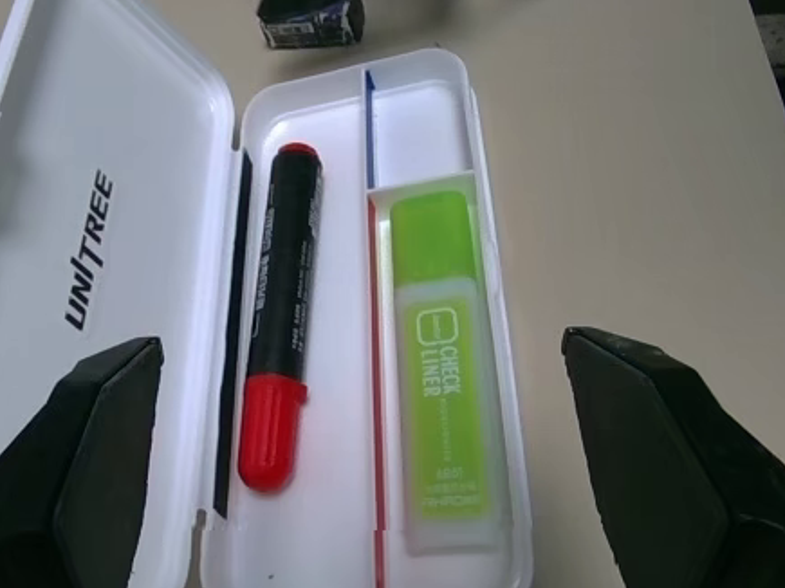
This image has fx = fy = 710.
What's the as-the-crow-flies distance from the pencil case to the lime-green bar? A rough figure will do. 11 centimetres
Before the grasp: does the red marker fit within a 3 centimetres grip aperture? Yes
